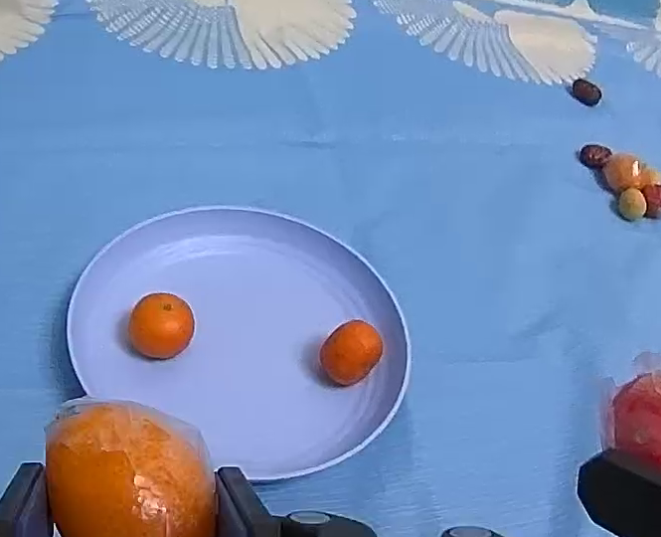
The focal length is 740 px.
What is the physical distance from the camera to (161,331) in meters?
0.414

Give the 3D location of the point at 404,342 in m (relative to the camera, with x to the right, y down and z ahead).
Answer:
(0.046, 0.044, 0.449)

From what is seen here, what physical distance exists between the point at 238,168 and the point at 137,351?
199 millimetres

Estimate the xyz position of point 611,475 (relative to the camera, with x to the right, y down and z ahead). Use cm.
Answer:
(6.7, 4.5, 15.8)

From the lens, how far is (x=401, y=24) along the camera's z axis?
76.7 centimetres

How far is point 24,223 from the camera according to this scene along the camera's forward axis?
48.4 centimetres

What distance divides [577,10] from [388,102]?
39.6 centimetres

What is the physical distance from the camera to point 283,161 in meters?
0.587

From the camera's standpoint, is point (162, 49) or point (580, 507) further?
point (162, 49)

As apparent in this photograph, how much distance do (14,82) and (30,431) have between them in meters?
0.358

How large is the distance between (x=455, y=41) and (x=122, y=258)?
0.478 m

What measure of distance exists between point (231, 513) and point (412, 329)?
37.7cm

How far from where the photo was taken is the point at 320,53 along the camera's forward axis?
0.703 meters

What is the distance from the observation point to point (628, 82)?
800 mm

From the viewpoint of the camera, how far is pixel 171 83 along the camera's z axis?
633 mm

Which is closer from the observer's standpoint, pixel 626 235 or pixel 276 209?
pixel 276 209

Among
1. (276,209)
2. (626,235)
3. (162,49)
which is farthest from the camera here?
(162,49)

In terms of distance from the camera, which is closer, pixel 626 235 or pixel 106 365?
pixel 106 365

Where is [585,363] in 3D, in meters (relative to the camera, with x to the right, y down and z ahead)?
(0.183, 0.063, 0.498)

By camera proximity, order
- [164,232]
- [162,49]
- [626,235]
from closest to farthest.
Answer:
1. [164,232]
2. [626,235]
3. [162,49]

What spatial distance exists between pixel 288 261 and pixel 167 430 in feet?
1.166

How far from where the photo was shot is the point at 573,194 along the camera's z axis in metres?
0.632

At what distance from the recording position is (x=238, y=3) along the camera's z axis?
72.8 centimetres
